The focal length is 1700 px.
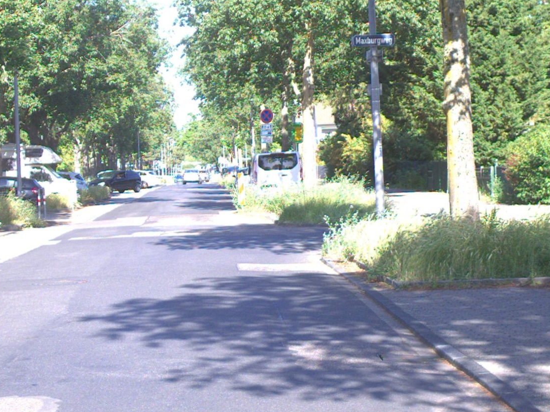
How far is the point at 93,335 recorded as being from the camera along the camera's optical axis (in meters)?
15.3

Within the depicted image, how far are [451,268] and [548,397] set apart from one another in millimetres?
9078

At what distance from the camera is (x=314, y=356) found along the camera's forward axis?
540 inches

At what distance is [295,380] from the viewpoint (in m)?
12.2

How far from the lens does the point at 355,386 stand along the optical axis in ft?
39.1

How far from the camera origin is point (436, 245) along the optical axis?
68.4ft

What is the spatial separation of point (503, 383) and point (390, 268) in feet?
31.3

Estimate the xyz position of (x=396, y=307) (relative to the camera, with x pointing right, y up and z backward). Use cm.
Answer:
(131, -108, -1843)

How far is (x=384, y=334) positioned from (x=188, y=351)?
244cm

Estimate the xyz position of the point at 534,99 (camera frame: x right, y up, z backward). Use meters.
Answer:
(9.12, 3.71, -60.02)

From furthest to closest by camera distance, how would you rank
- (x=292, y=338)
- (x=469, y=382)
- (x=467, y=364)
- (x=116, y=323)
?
(x=116, y=323) → (x=292, y=338) → (x=467, y=364) → (x=469, y=382)

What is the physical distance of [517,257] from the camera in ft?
66.1

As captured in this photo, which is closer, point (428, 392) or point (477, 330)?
point (428, 392)

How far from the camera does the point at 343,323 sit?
16.6 meters

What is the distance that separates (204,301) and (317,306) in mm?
1329

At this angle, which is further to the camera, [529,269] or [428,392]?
[529,269]

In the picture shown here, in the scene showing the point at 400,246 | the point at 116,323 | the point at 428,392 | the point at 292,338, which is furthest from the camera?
the point at 400,246

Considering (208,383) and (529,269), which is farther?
(529,269)

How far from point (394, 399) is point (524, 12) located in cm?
4870

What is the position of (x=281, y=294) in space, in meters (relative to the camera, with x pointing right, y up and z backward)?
(0.08, -1.04, -20.21)

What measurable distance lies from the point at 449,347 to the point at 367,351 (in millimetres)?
707

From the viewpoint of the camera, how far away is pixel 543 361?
515 inches

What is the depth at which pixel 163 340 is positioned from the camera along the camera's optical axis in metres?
14.9
